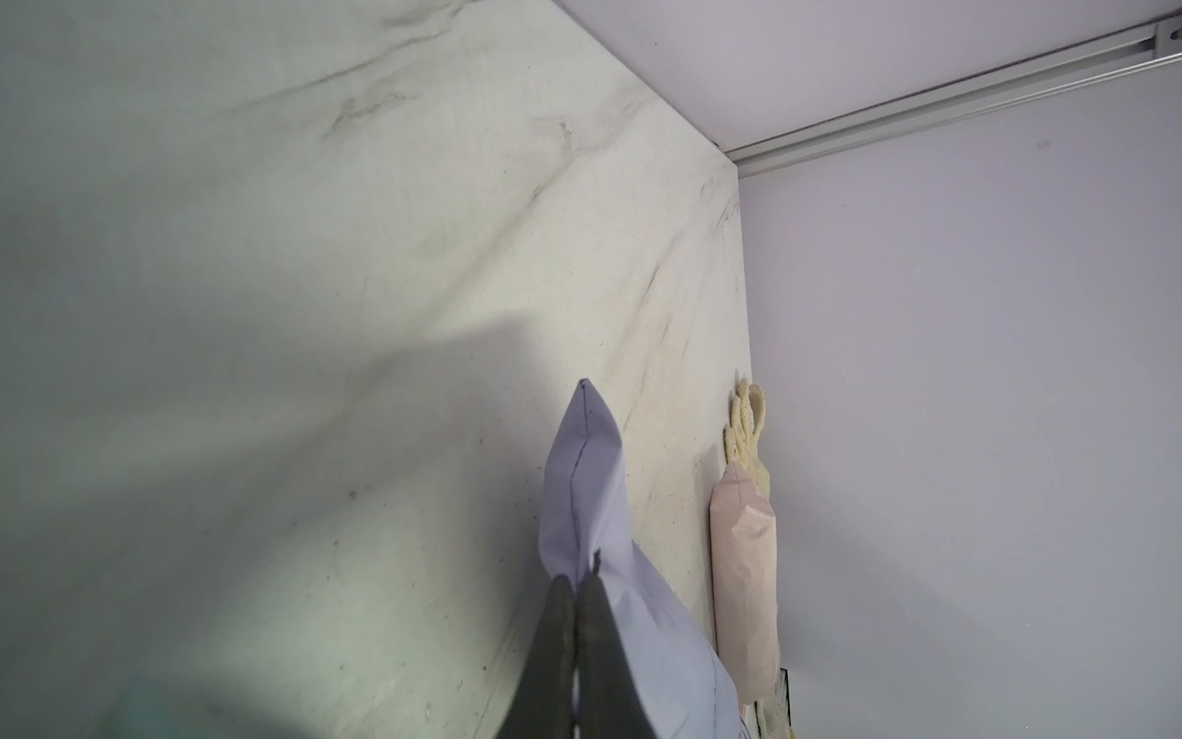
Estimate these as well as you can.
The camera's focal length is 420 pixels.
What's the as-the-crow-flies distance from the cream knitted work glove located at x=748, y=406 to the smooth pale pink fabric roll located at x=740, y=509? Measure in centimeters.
18

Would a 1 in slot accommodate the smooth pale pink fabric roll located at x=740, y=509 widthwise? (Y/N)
N

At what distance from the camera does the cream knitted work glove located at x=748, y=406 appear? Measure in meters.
0.47

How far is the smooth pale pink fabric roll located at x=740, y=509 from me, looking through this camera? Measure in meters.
0.31

